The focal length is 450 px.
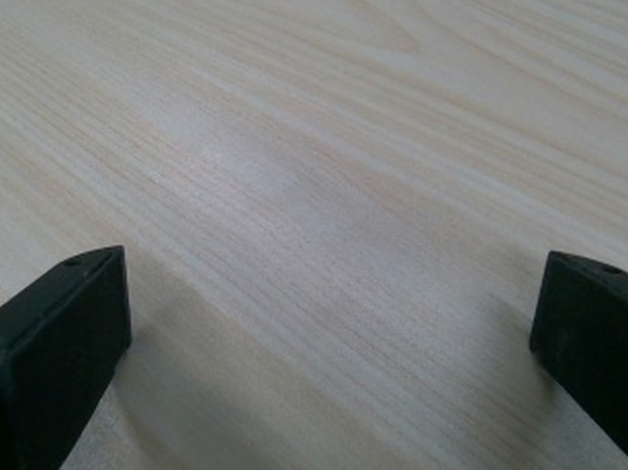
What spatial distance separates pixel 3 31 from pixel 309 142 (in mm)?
112

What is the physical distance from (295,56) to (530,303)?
0.099 m

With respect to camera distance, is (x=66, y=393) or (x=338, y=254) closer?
(x=66, y=393)

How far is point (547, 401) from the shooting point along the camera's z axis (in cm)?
9.8

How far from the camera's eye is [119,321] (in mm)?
82

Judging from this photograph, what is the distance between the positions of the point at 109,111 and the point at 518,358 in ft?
0.415

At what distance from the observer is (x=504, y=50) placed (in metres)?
0.148

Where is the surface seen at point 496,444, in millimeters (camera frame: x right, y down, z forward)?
(37, 43, 93)

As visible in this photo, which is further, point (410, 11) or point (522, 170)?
point (410, 11)

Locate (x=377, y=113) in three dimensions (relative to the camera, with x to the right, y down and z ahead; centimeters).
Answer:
(1.8, -3.6, 13.2)

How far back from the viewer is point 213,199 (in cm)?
11.6

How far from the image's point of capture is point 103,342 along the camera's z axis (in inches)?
2.76

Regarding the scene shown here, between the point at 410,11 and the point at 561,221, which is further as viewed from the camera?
the point at 410,11

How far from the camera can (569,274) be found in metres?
0.078

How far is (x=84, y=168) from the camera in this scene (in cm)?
11.8

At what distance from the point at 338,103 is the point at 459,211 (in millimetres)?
48

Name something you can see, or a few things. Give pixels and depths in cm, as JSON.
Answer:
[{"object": "pale wood-grain tabletop", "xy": [314, 111], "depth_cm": 13.1}]

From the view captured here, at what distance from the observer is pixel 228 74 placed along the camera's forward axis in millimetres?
136
